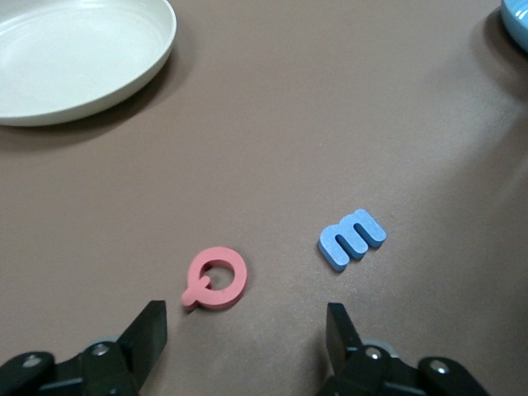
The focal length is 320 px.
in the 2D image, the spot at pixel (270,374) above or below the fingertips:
Below.
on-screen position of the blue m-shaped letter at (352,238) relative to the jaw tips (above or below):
Above.
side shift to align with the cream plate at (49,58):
Left: 0.184 m.
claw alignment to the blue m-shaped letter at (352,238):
Right: 0.059 m, up: 0.040 m.
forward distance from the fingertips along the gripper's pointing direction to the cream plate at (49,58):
0.136 m.
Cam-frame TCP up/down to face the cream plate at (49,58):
Up.
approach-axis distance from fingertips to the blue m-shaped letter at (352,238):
0.021 m.
